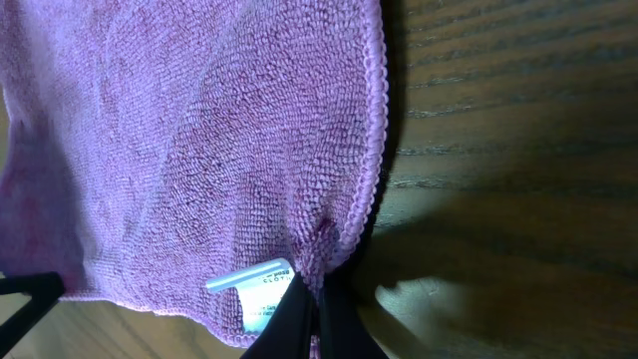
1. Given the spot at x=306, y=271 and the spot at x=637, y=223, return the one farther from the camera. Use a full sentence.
In this photo, of the spot at x=306, y=271 and the spot at x=637, y=223, the more distant one is the spot at x=306, y=271.
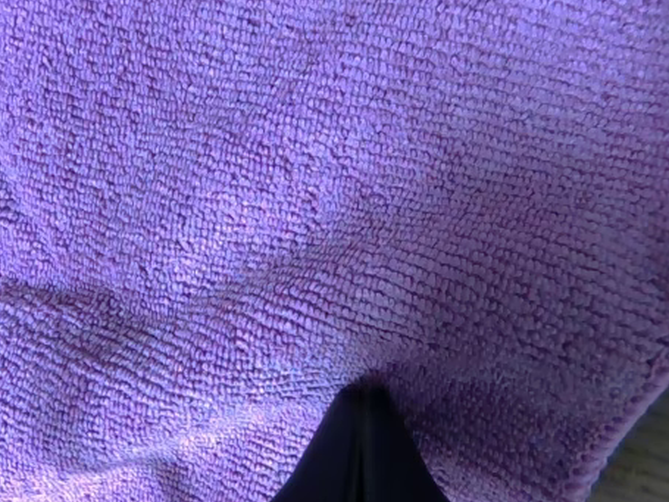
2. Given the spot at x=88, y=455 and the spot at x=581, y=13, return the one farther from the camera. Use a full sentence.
In this photo, of the spot at x=88, y=455 and the spot at x=581, y=13, the more distant one is the spot at x=88, y=455.
